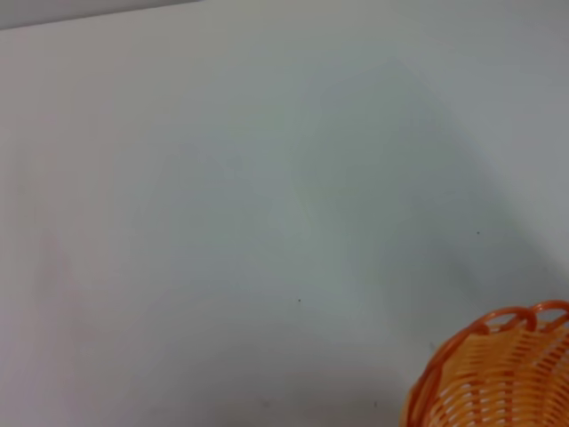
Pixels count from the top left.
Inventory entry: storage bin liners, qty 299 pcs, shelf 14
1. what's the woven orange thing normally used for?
holding or carrying small items
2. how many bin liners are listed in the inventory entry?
299 pcs
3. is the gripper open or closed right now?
can't tell, no gripper in view
4. Which lies at the greater depth: the spot at (526, 113) or the basket at (498, 378)?
The spot at (526, 113).
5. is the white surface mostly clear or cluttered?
mostly clear
